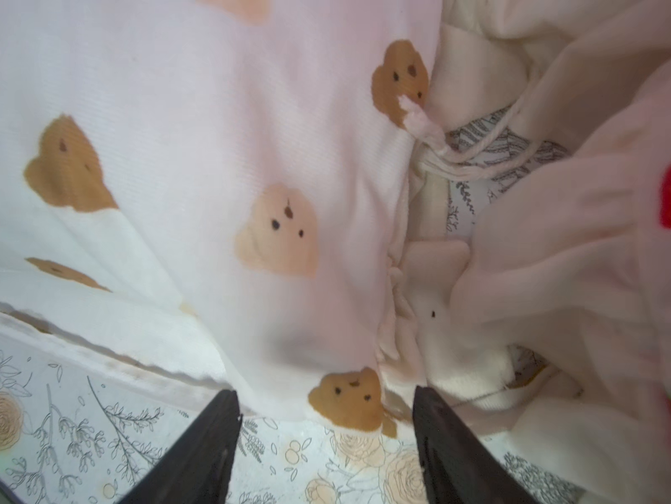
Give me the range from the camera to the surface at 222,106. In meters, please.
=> 0.081
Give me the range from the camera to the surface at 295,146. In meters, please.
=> 0.092
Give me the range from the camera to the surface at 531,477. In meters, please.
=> 0.161
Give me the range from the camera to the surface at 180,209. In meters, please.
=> 0.086
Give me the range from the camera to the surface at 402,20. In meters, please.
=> 0.113
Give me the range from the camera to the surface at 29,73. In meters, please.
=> 0.080
